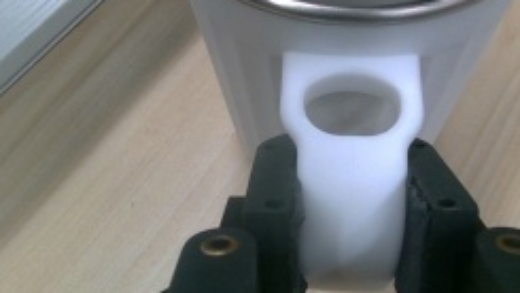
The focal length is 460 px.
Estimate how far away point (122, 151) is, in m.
0.186
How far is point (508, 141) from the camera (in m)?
0.186
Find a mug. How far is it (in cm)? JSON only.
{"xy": [325, 41], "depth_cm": 9.4}
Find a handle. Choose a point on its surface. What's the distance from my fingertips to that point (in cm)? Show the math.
Where the fingertips would meet: at (336, 173), depth: about 11.4 cm
Handle: at (351, 160), depth: about 8.6 cm
Ahead = object depth - fingertip depth = 8.6 - 11.4 = -2.8 cm
Right of the fingertips: about 0.0 cm
Down from the fingertips: about -0.4 cm
Total distance = sqrt(ahead^2 + right^2 + down^2) = sqrt((-2.8)^2 + 0.0^2 + (-0.4)^2) = 2.8 cm
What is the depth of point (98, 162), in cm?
18.4
